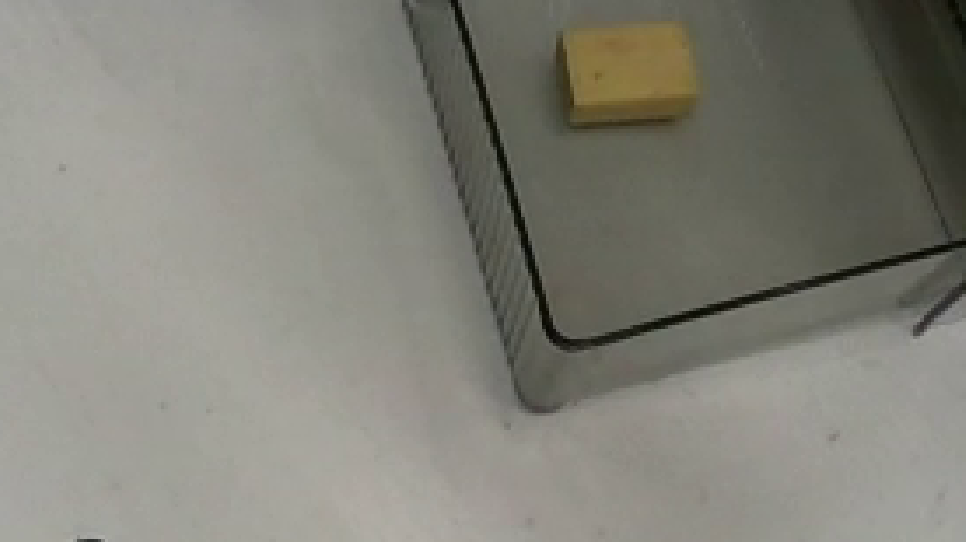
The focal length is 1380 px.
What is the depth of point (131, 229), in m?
0.33
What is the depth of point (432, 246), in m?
0.34
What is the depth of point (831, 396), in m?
0.35
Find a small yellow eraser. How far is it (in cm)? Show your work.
Position in the image: (631, 71)
Endpoints: (567, 78), (696, 69)
Apparent size = √((696 − 567)² + (78 − 69)²) = 129 px
Actual size ≈ 3.3 cm
Depth = focal length × actual size ÷ apparent size = 1380 × 3.3 ÷ 129 = 35.3 cm
